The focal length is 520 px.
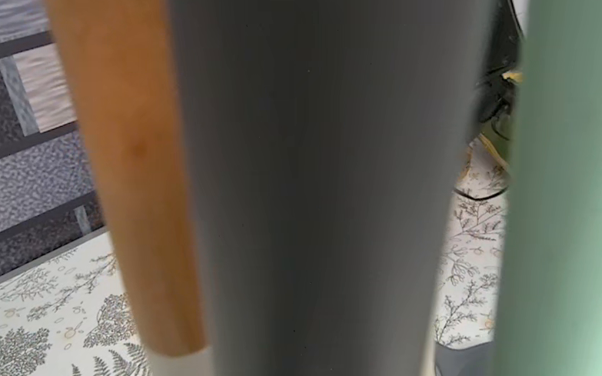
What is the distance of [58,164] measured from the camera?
22.52 inches

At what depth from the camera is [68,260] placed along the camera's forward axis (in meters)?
0.557

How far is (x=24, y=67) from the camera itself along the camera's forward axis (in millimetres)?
513

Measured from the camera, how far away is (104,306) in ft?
1.644
